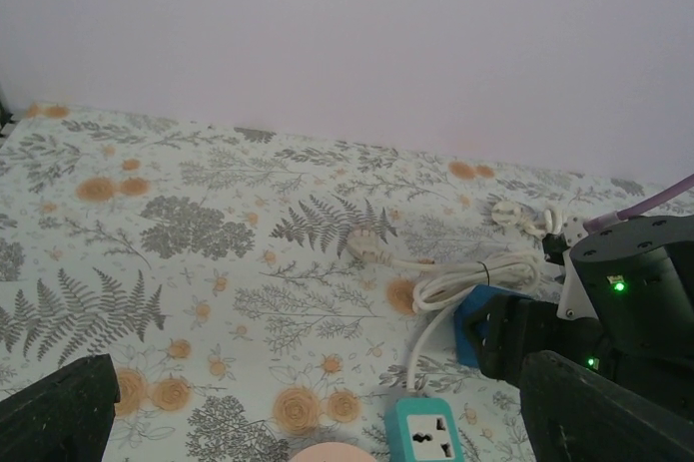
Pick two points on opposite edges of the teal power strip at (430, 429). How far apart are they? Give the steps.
True size ~ 5.6 cm
Edge pixels: (386, 429), (456, 429)
Size in pixels = 456 - 386 = 70 px
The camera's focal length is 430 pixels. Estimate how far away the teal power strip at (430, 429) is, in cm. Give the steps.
Depth = focal length * true size / size in pixels = 430 * 5.6 / 70 = 34.4 cm
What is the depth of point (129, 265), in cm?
42.9
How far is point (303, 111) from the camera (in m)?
0.598
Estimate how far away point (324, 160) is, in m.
0.598
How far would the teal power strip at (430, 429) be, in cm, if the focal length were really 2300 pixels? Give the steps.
Depth = focal length * true size / size in pixels = 2300 * 5.6 / 70 = 184.0 cm
